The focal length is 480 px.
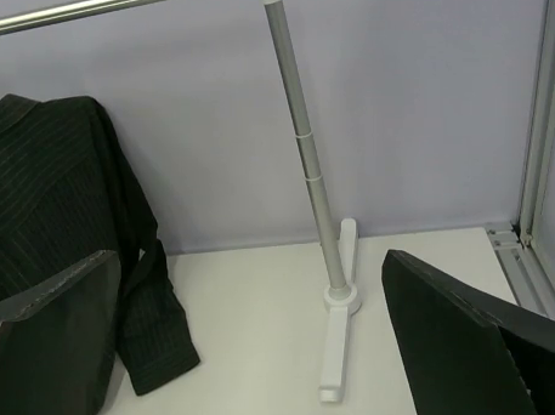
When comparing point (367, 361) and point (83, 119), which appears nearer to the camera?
point (367, 361)

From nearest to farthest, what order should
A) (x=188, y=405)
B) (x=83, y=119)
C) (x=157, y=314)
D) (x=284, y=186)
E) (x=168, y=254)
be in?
1. (x=188, y=405)
2. (x=83, y=119)
3. (x=157, y=314)
4. (x=284, y=186)
5. (x=168, y=254)

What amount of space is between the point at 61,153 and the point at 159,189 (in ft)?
0.813

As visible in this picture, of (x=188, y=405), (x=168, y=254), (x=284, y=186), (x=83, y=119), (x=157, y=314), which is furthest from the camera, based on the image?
(x=168, y=254)

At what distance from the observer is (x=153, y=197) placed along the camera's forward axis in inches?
35.80

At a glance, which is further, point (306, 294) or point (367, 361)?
point (306, 294)

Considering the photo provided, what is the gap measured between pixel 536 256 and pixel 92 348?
0.856 m

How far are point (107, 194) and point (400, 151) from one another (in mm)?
498

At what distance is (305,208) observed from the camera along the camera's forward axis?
0.901 metres

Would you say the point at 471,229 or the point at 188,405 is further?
the point at 471,229

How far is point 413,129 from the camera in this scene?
30.96 inches

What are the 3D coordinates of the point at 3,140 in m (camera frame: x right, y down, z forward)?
(-0.348, -0.085, 0.581)

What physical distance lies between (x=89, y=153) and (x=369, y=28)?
1.537 feet

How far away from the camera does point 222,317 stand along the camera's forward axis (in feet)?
2.627

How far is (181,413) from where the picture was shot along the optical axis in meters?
0.670

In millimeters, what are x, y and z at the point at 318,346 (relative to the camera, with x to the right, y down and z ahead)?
(61, 209, 722)

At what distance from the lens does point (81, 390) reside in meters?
0.119

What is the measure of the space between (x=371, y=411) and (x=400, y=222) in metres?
0.383

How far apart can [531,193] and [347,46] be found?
404 millimetres

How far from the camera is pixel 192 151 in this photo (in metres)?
0.841

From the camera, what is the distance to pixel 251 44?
717 millimetres

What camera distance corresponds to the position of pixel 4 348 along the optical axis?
82 mm

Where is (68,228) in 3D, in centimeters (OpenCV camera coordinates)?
(-30.1, 3.1, 66.8)
